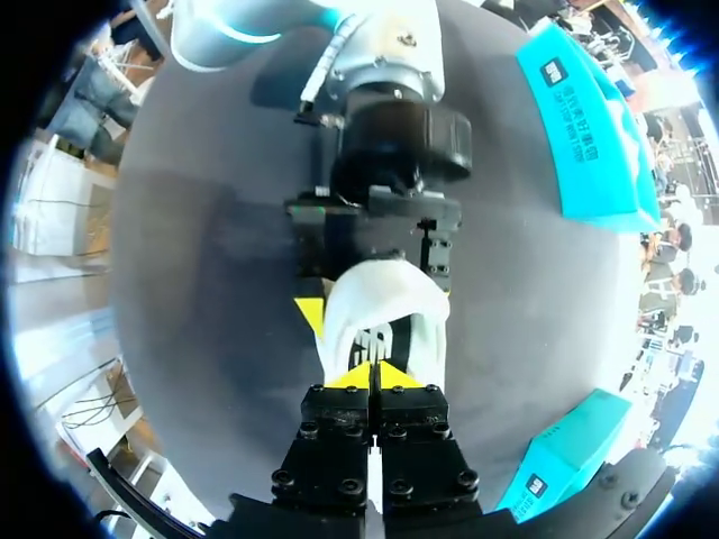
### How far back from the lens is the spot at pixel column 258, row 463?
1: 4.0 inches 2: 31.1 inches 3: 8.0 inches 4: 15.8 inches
3: 8.0 inches

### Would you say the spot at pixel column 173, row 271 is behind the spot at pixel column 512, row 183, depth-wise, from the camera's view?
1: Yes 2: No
2: No

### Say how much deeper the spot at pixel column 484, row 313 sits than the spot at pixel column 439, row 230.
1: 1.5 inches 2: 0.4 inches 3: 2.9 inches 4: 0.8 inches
3: 2.9 inches

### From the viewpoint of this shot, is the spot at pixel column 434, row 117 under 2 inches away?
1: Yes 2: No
2: No

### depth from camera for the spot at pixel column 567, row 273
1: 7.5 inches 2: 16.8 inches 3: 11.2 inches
3: 11.2 inches

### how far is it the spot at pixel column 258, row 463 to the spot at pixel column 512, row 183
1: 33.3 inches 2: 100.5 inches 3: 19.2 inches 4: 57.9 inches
3: 19.2 inches

